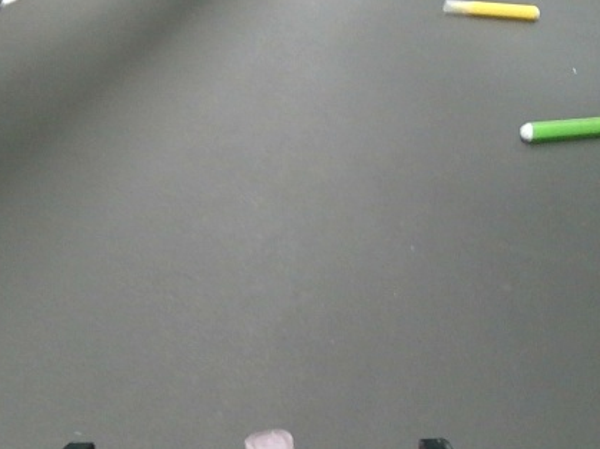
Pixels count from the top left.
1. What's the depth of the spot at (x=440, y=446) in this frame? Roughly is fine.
Estimated at 14 cm.
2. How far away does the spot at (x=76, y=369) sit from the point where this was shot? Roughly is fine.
I'd estimate 31 cm.
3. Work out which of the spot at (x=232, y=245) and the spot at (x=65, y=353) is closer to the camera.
Pretty sure it's the spot at (x=65, y=353).
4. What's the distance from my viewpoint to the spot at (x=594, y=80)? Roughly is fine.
Somewhere near 66 cm.
